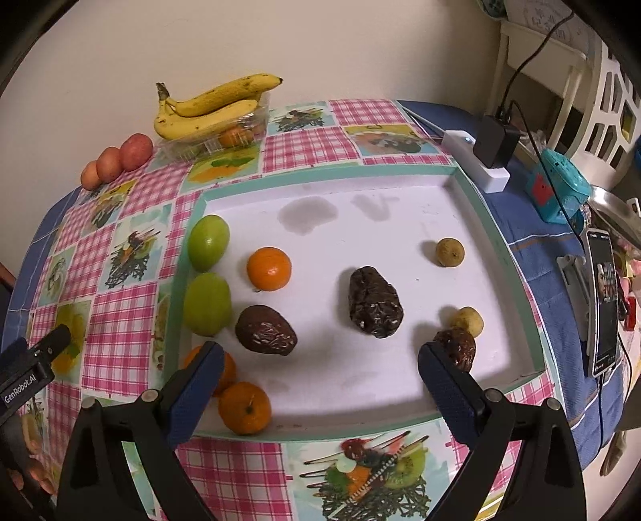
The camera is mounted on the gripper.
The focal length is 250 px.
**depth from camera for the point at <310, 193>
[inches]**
~9.9 inches

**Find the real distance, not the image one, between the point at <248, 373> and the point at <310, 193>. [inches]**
~7.3 inches

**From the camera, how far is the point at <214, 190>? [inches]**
~9.2 inches

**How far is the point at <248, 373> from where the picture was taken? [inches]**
~6.6 inches

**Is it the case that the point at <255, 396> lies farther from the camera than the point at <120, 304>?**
nope

